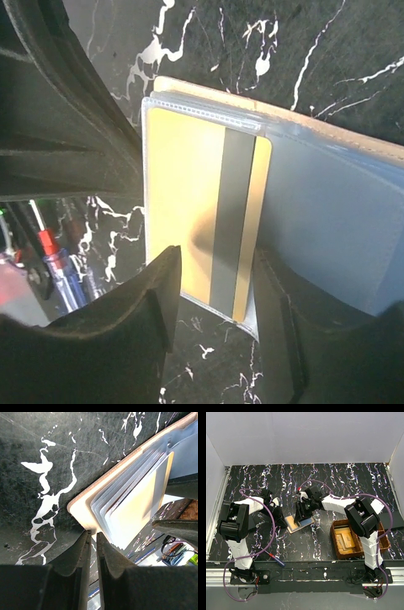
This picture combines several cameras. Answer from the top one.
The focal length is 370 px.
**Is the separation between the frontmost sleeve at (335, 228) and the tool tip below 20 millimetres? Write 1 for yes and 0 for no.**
0

